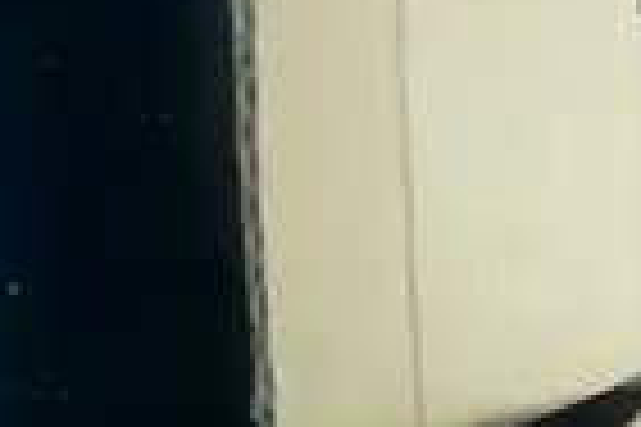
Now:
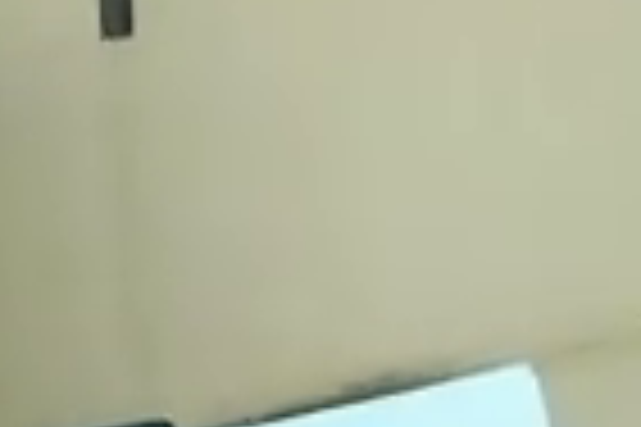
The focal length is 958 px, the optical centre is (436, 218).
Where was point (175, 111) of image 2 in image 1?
out of view
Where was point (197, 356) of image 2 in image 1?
out of view
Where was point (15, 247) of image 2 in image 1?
[579, 214]
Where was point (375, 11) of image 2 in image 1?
out of view
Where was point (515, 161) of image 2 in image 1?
out of view
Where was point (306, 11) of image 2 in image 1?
out of view
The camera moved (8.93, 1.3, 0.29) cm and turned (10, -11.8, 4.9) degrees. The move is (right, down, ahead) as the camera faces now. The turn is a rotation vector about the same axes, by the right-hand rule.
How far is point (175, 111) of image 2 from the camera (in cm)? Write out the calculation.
Same point in image 1: out of view, so can't triangulate
Depth by eye ≈ 11.4 cm
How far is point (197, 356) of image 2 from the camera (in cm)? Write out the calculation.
Same point in image 1: out of view, so can't triangulate
Depth by eye ≈ 11.2 cm
